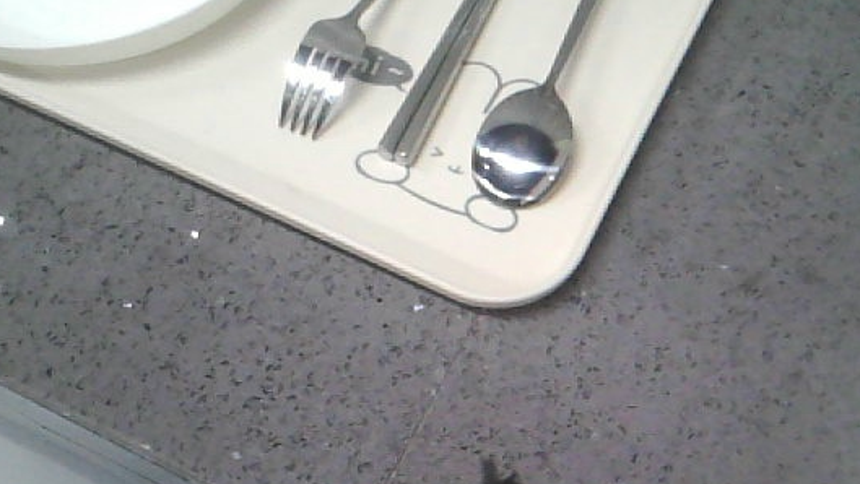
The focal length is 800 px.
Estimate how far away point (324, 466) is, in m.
0.263
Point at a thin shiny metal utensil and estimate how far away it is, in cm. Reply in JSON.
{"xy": [330, 52], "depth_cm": 31.5}
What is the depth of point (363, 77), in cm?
32.7
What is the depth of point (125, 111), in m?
0.317
